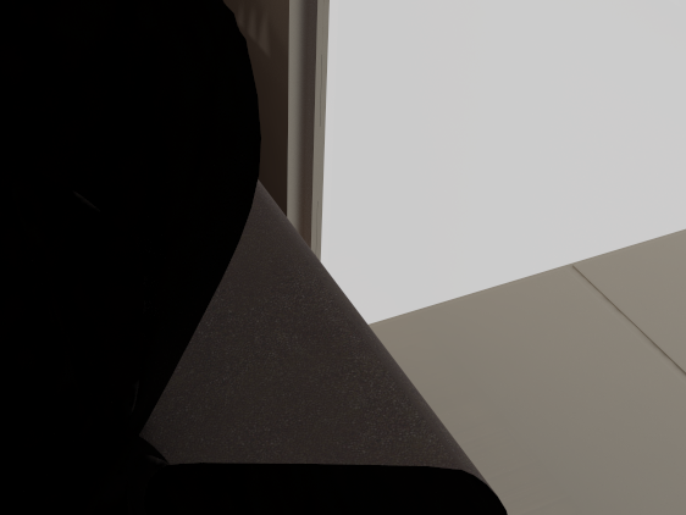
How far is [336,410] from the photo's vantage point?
92 centimetres

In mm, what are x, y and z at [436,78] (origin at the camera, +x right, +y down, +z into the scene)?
(111, -213, 1293)

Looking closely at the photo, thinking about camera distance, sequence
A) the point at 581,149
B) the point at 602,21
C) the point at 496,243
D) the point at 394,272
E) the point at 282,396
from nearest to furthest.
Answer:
the point at 282,396
the point at 602,21
the point at 581,149
the point at 496,243
the point at 394,272

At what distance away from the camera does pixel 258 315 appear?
3.31 feet

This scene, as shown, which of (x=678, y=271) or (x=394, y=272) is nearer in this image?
(x=678, y=271)

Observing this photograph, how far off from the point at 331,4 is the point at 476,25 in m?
0.37

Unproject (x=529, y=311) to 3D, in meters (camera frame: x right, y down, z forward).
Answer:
(0.21, 0.06, 1.24)

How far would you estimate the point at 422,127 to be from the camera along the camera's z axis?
4.44ft

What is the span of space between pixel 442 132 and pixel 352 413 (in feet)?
1.64

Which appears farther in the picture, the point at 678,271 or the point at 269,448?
the point at 678,271

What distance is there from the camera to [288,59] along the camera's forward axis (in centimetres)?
159

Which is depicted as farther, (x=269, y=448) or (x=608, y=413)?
(x=608, y=413)

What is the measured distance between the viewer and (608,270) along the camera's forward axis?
1.08 m

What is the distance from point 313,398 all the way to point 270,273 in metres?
0.17

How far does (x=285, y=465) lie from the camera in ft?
4.69

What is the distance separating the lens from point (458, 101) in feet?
4.13

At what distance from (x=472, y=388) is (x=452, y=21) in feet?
1.56

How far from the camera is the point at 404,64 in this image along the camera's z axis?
136 cm

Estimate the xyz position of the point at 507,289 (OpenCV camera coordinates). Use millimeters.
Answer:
(190, 37, 1268)

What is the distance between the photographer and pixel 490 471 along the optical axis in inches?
56.2

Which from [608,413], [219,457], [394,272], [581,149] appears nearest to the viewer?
[219,457]

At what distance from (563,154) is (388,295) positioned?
53cm

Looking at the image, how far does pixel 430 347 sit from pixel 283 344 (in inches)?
21.6
